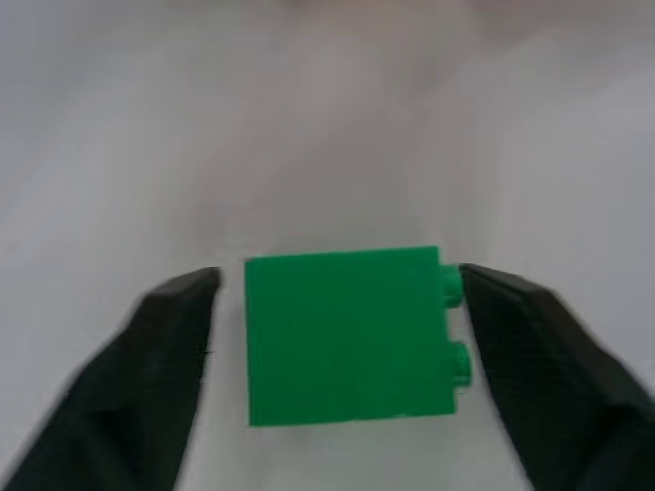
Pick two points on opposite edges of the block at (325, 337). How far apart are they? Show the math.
Real size ≈ 3.9 cm
Endpoints: (247, 343), (447, 330)
Apparent size = sqrt((447 - 247)^2 + (343 - 330)^2) = 200 px
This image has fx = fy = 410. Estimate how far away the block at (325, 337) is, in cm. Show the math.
Distance = focal length * real size / apparent size = 410 * 3.9 / 200 = 8.0 cm
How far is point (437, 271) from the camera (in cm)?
8.0
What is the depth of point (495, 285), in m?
0.084
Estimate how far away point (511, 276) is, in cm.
8.7
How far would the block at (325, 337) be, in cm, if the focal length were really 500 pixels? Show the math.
Distance = focal length * real size / apparent size = 500 * 3.9 / 200 = 9.8 cm
